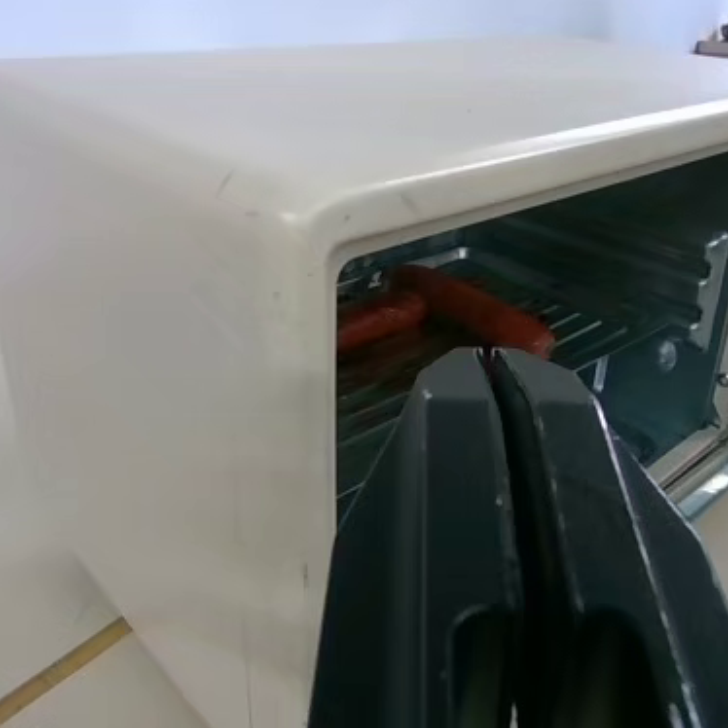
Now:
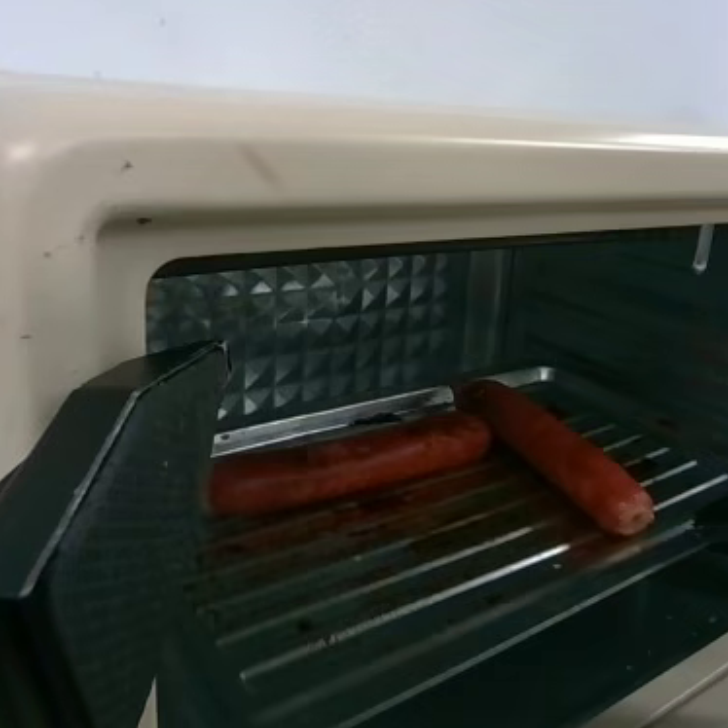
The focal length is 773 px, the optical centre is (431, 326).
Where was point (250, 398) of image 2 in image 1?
hidden
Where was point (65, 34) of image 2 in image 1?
out of view
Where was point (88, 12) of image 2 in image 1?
out of view
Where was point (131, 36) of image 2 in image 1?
out of view
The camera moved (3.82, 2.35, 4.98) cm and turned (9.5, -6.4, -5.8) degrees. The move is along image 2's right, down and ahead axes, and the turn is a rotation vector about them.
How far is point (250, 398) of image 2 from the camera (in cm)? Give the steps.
Same point in image 1: hidden, so can't triangulate
Depth by eye: about 35.4 cm
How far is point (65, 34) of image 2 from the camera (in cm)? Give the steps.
Same point in image 1: out of view, so can't triangulate
Depth by eye: about 50.0 cm
